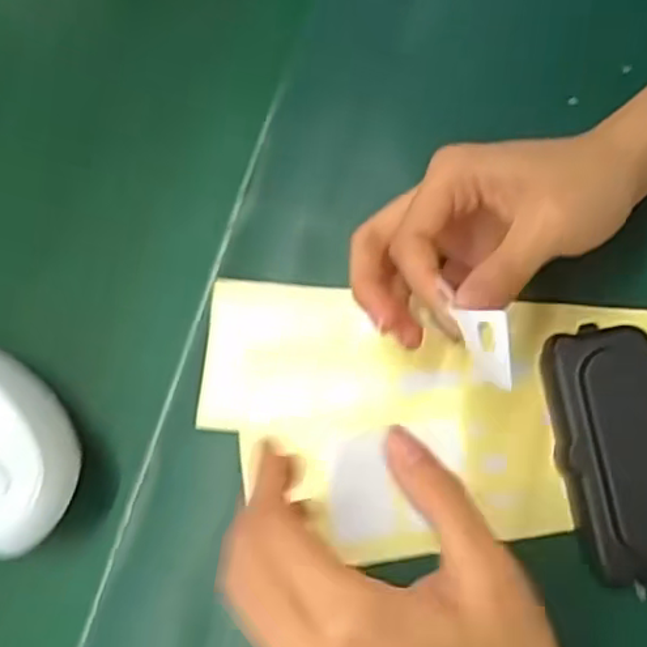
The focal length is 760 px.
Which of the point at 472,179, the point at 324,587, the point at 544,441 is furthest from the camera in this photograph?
the point at 544,441

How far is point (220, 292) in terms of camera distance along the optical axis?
0.37 metres

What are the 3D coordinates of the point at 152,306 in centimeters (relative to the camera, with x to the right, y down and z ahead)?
(-23.2, -2.3, 107.4)

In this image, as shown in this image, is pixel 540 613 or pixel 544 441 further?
pixel 544 441

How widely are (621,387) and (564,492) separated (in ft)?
0.18

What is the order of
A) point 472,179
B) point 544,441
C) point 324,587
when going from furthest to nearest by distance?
1. point 544,441
2. point 472,179
3. point 324,587

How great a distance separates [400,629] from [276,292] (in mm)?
180

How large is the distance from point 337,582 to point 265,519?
0.03 m

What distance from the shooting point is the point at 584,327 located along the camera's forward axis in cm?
33.5

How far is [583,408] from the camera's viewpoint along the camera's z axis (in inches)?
12.20

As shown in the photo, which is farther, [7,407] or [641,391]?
[7,407]

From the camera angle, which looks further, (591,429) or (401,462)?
(591,429)

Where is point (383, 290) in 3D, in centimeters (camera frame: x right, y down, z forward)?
(2.5, -1.3, 30.6)

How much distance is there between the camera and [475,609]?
0.23 metres

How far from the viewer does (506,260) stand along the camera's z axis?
282 millimetres

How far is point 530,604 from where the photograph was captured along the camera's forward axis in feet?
0.76

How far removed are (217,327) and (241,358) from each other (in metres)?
0.02

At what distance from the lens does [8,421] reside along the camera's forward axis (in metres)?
0.34

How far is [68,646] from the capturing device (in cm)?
39.3

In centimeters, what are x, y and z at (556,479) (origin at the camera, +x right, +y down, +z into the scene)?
(10.3, 6.9, 32.9)

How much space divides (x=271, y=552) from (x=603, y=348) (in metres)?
0.17

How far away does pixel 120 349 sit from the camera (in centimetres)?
104.8

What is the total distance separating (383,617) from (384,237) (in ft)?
0.51
